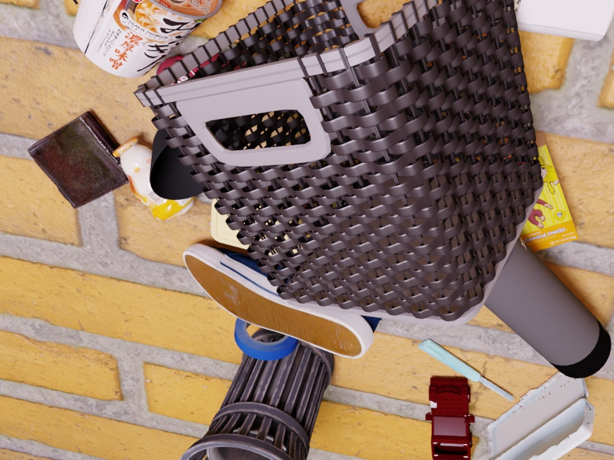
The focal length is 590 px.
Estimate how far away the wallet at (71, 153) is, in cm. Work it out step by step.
Edges: (58, 128), (100, 197)
Physical size across the view ≈ 10.4 cm
Size in the image = √((100 - 58)² + (197 - 128)²) = 81 px
Distance from the camera = focal length × physical size / size in the image = 590 × 10.4 / 81 = 75.8 cm
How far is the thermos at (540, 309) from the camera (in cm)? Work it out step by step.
Edges: (500, 271), (604, 364)
Physical size across the view ≈ 16.6 cm
Size in the image = √((604 - 500)² + (364 - 271)²) = 140 px
Distance from the camera = focal length × physical size / size in the image = 590 × 16.6 / 140 = 70.0 cm
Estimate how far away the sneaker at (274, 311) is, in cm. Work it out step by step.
Edges: (184, 255), (369, 348)
Physical size across the view ≈ 27.5 cm
Size in the image = √((369 - 184)² + (348 - 255)²) = 207 px
Distance from the camera = focal length × physical size / size in the image = 590 × 27.5 / 207 = 78.4 cm
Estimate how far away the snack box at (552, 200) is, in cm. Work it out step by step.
Edges: (536, 131), (573, 240)
Physical size across the view ≈ 13.4 cm
Size in the image = √((573 - 536)² + (240 - 131)²) = 115 px
Distance from the camera = focal length × physical size / size in the image = 590 × 13.4 / 115 = 68.7 cm
